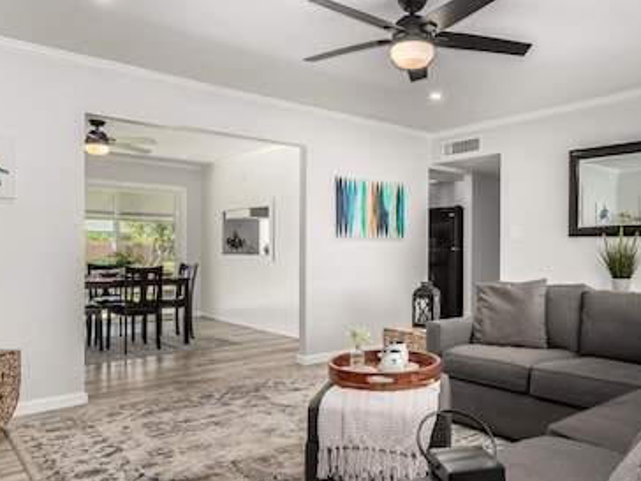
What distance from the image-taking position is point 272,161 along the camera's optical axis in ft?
25.0

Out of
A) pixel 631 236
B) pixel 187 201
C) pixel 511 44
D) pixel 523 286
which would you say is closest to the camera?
pixel 511 44

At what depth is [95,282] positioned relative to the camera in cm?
615

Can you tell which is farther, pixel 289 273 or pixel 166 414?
pixel 289 273

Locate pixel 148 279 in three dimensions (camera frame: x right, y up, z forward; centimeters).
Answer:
(-197, -45, 649)

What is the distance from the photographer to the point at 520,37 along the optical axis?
3.51 meters

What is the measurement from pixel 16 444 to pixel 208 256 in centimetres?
610

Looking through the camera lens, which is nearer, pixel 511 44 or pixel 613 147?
pixel 511 44

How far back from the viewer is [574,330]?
11.5 ft

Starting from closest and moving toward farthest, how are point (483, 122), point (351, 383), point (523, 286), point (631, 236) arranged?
point (351, 383), point (523, 286), point (631, 236), point (483, 122)

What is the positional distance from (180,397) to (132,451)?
44.2 inches

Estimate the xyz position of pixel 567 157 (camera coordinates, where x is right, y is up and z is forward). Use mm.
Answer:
(2457, 821, 5126)

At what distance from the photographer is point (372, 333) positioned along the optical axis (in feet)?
19.8

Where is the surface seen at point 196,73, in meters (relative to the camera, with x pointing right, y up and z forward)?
(-0.98, 1.35, 4.48)

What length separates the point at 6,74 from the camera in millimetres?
3980

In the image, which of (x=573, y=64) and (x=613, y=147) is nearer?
(x=573, y=64)

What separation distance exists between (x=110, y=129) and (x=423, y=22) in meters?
5.18

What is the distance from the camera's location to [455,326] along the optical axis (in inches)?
149

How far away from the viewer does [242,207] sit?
8.33 meters

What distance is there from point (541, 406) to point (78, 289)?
11.2ft

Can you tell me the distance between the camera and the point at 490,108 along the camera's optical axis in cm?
528

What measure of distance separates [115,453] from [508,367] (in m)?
2.35

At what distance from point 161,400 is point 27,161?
1990 millimetres
